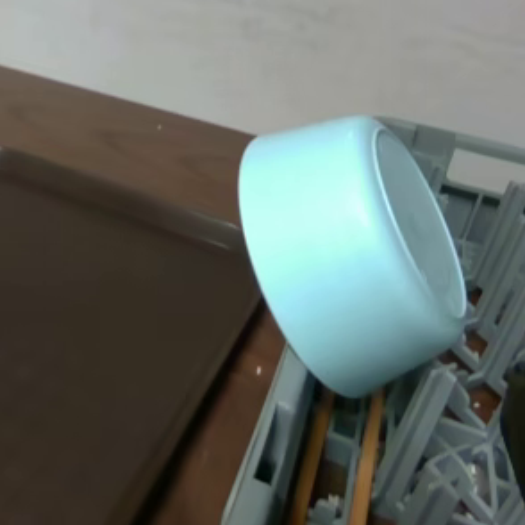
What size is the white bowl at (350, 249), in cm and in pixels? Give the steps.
Physical size ~ 10.0 cm
Edges: (302, 129), (400, 373)
Apparent size = sqrt((400 - 302)**2 + (373 - 129)**2) = 263 px
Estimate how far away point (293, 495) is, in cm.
24.2
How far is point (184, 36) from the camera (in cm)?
63.1
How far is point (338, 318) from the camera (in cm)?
19.9
